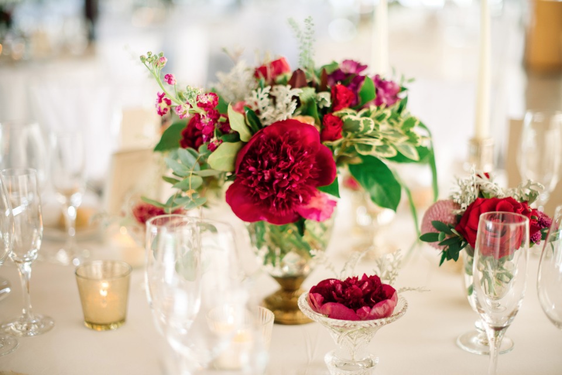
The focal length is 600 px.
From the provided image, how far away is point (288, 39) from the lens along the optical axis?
6582 mm

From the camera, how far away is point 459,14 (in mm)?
4750

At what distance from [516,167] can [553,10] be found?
2.39 m

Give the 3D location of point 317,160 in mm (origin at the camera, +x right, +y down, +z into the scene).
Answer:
(52, -38, 861)

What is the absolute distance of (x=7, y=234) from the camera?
88 centimetres

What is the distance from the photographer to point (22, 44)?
4.15 metres

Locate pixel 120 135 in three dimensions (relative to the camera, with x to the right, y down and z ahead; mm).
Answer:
(-499, -163, 1864)

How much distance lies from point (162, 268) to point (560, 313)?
1.63ft

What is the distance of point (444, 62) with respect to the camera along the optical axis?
4.86 metres

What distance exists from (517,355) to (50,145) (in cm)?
97

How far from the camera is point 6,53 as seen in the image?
402 centimetres

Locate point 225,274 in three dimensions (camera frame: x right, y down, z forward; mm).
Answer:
(-60, 94, 649)

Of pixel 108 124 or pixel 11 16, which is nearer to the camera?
pixel 108 124

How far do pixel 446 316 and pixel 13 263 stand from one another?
2.76 ft

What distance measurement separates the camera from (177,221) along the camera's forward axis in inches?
28.1

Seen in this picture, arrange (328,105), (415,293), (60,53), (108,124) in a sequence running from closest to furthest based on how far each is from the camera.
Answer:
(328,105)
(415,293)
(108,124)
(60,53)

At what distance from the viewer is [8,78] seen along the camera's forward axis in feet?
10.9

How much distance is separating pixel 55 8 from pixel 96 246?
5556 mm

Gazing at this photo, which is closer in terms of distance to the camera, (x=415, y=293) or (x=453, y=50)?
(x=415, y=293)

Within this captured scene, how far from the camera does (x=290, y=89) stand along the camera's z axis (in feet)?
3.09

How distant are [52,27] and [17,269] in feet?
15.1

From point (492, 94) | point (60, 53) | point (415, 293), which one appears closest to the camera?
point (415, 293)

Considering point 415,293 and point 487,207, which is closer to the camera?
point 487,207
